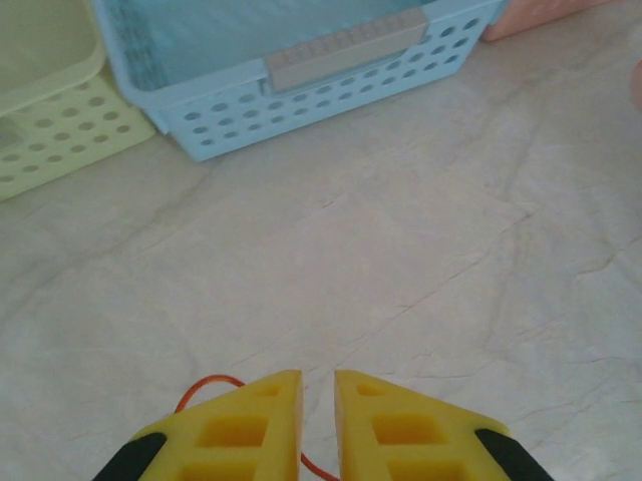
Q1. distance from camera to the green basket @ (x=60, y=130)?
1. 11 cm
2. 6 cm
3. 3 cm
4. 21 cm
A1. 4. 21 cm

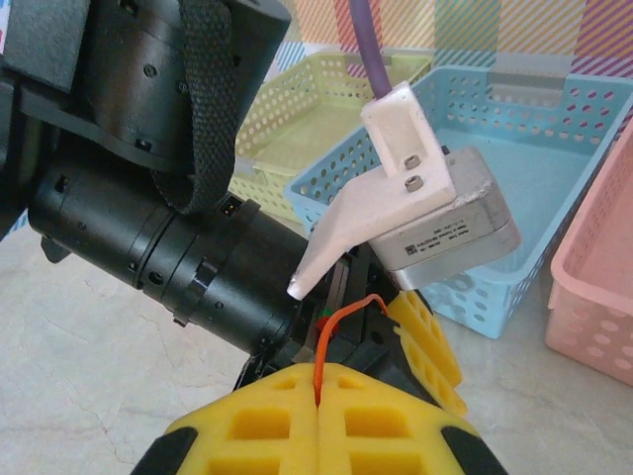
Q2. distance from camera to the spot at pixel (x=560, y=324)?
1. 51 cm
2. 12 cm
3. 25 cm
4. 104 cm
A2. 3. 25 cm

